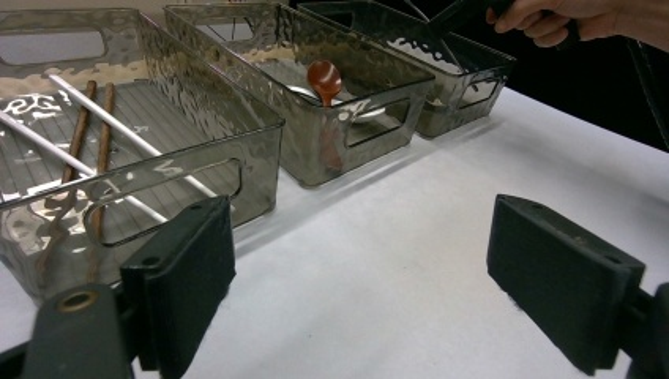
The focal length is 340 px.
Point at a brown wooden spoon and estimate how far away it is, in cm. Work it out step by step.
Location: (324, 78)
Endpoints: (313, 89), (339, 71)
Size in pixels = √((339 - 313)² + (89 - 71)²) = 32 px
Actual size ≈ 3.7 cm
Distance = focal length × actual size / size in pixels = 340 × 3.7 / 32 = 39.3 cm
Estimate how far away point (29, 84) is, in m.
0.323
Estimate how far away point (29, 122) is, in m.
0.297
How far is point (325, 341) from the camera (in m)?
0.192
